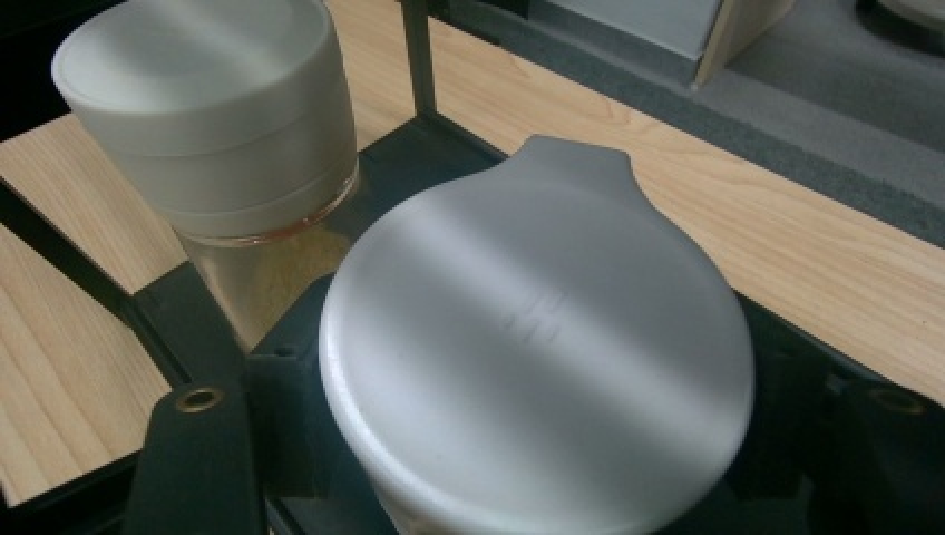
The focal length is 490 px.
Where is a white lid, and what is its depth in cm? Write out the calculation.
Position in the image: (540, 368)
Endpoints: (355, 453), (716, 272)
Span in the image = √((716 - 355)² + (453 - 272)²) = 404 px
Actual span ≈ 6.3 cm
Depth = focal length × actual span / span in the image = 490 × 6.3 / 404 = 7.6 cm
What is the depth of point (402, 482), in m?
0.062
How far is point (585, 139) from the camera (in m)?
0.337
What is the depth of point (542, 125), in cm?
35.0
